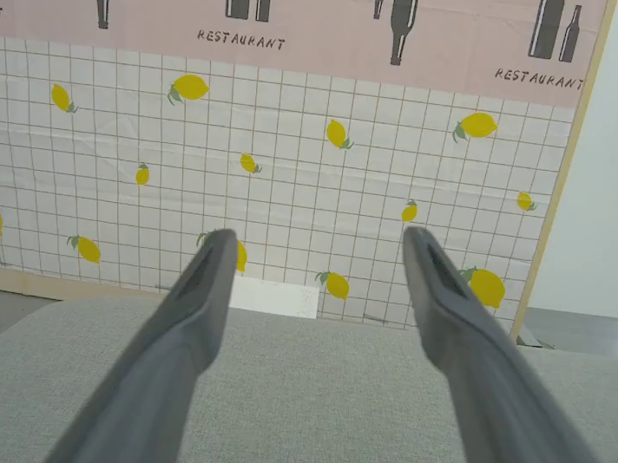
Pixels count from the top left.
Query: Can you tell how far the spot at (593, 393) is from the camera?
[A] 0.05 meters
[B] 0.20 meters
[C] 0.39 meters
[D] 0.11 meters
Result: C
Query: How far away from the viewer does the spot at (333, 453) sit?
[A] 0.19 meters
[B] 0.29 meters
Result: B
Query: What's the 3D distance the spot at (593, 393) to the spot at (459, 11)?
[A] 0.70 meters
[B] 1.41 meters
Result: A
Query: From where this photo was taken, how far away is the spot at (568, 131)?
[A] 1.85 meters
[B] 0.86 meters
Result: B
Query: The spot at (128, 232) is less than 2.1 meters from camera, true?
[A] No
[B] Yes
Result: B
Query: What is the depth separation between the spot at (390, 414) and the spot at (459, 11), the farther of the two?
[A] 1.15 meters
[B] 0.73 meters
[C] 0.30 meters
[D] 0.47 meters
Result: D
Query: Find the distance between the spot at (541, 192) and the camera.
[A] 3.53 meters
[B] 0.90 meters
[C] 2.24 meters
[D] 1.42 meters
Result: B
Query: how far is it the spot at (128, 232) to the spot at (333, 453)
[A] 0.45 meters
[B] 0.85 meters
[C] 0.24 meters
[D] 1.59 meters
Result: B
